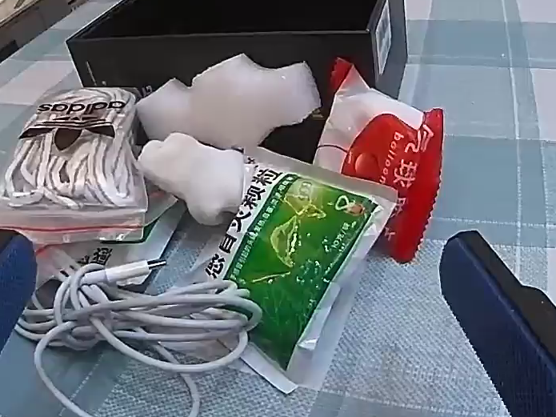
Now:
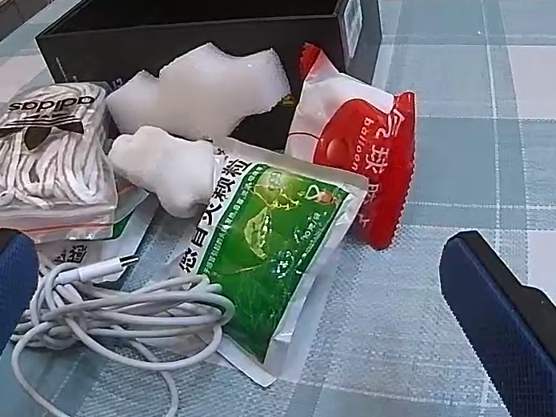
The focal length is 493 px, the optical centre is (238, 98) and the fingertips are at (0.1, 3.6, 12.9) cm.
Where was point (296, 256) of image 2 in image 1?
[324, 265]
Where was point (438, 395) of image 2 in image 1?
[457, 407]
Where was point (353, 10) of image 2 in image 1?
[384, 28]
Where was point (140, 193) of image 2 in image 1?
[168, 198]
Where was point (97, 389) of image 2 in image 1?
[116, 391]
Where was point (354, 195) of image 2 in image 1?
[383, 207]
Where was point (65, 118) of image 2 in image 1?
[95, 121]
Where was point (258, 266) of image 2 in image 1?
[286, 273]
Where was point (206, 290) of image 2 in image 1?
[234, 294]
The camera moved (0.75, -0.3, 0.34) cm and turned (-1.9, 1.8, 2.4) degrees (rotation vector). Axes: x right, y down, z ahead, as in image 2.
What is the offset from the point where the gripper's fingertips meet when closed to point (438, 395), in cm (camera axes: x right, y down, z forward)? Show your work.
In image 1: (457, 407)
Lens distortion: too large to triangulate
Depth by eye ≈ 14.1 cm
Right of the camera ≈ 7.1 cm
Down from the camera ≈ 10.6 cm
Offset = (right, down, depth) − fingertips = (7.1, 10.6, 14.1) − (0.1, 3.6, 12.9) = (7.0, 7.0, 1.2) cm
Would the fingertips close on that exact spot? no
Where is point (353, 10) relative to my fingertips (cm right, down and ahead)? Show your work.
In image 1: (384, 28)
Lens distortion: too large to triangulate
Depth by eye ≈ 25.1 cm
Right of the camera ≈ 6.0 cm
Down from the camera ≈ -4.6 cm
Offset = (right, down, depth) − fingertips = (6.0, -4.6, 25.1) − (0.1, 3.6, 12.9) = (5.9, -8.2, 12.2) cm
Would the fingertips close on that exact spot? no
